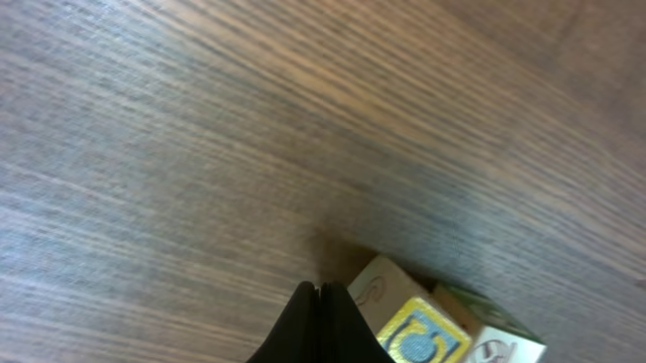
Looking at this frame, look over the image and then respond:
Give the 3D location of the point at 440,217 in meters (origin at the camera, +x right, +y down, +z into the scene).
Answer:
(0.045, 0.014, 0.127)

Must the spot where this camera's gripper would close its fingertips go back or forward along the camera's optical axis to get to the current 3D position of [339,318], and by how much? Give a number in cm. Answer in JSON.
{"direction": "back", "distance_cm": 2.6}

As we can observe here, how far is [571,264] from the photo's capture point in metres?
0.143

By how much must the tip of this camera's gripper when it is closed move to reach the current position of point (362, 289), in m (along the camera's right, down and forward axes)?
(0.015, 0.005, 0.023)

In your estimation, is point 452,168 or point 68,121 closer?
point 68,121

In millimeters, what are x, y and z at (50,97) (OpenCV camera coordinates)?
(-81, -25, 96)

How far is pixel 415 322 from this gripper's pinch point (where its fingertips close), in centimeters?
3.2

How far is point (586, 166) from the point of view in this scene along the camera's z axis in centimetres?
13.5

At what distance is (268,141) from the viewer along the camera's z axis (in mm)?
110

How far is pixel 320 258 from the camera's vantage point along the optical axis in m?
0.122

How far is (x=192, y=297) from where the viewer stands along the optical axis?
116 millimetres

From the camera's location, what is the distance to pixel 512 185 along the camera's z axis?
0.426ft

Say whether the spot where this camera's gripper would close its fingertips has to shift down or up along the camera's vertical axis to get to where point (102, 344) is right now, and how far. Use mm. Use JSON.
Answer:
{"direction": "down", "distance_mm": 23}

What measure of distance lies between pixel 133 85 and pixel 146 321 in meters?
0.081

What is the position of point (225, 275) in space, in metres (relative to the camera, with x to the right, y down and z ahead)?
(-0.035, 0.033, 0.117)

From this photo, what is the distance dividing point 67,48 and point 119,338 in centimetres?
9.6

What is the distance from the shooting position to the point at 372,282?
118mm

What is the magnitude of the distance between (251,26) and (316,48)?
0.021m

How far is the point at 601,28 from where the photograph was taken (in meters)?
0.123

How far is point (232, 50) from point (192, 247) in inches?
2.63

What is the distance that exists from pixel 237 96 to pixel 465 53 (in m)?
0.081

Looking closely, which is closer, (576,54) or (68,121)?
(68,121)

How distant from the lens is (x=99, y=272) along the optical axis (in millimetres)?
109

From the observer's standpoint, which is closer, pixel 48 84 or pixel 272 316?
pixel 48 84
